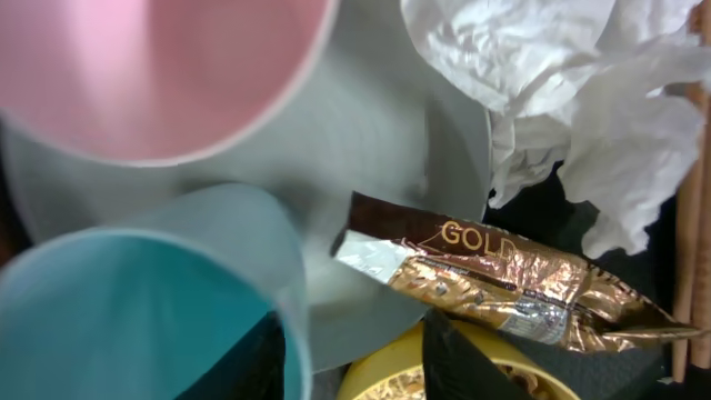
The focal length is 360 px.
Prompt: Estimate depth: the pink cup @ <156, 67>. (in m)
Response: 0.144 meters from the camera.

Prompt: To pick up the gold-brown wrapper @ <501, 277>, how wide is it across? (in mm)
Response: 40 millimeters, roughly.

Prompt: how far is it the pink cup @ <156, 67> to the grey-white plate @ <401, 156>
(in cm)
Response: About 10.7 centimeters.

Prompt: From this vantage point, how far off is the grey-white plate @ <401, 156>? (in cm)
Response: Depth: 15.8 centimeters.

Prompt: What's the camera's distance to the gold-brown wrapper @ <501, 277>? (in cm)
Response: 13.9 centimeters.

